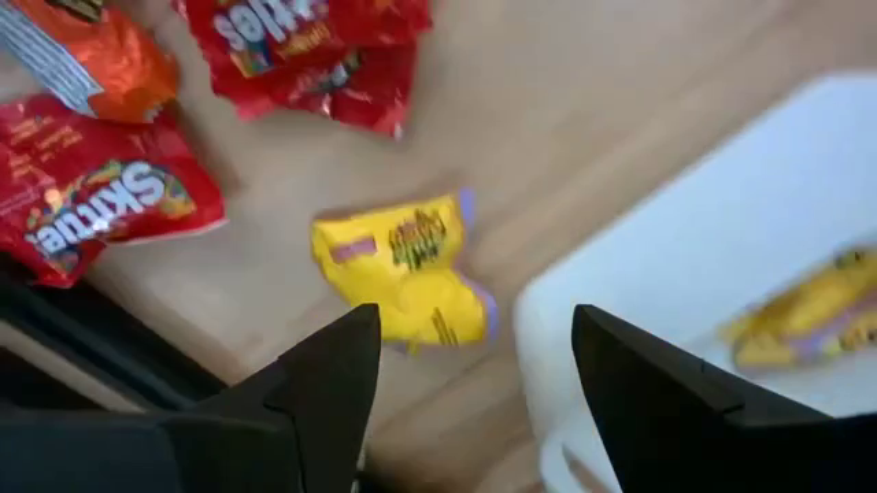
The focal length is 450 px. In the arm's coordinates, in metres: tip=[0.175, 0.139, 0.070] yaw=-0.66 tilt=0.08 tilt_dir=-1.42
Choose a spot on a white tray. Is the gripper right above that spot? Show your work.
White tray: pixel (725, 247)
Spot straight below the gripper: (456, 225)
Offset right in the image ≈ 0.125 m
Offset up in the image ≈ -0.019 m
Image right, in the arm's axes = (cos(yaw), sin(yaw)) = (cos(-0.66), sin(-0.66)) = (0.790, -0.613)
Image up, in the arm's axes = (-sin(yaw), cos(yaw)) = (0.613, 0.790)
Move = offset right · image right + offset up · image up = 0.125 · (0.790, -0.613) + (-0.019) · (0.613, 0.790) = (0.087, -0.092) m
Goal = tip + move = (0.175, 0.139) + (0.087, -0.092) = (0.262, 0.047) m
Distance to move = √(0.087² + (-0.092)²) = 0.127 m
Lined up (within 0.02 m)? 0.127 ≥ 0.02, so no
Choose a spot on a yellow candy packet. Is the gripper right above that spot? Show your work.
Yellow candy packet: pixel (404, 267)
Spot straight below the gripper: (456, 225)
Offset right in the image ≈ -0.021 m
Offset up in the image ≈ -0.016 m
Image right, in the arm's axes = (cos(yaw), sin(yaw)) = (cos(-0.66), sin(-0.66)) = (0.790, -0.613)
Image up, in the arm's axes = (-sin(yaw), cos(yaw)) = (0.613, 0.790)
Move = offset right · image right + offset up · image up = -0.021 · (0.790, -0.613) + (-0.016) · (0.613, 0.790) = (-0.026, 0.000) m
Goal = tip + move = (0.175, 0.139) + (-0.026, 0.000) = (0.149, 0.139) m
Distance to move = √((-0.026)² + 0.000²) = 0.026 m
Lined up (within 0.02 m)? 0.026 ≥ 0.02, so no
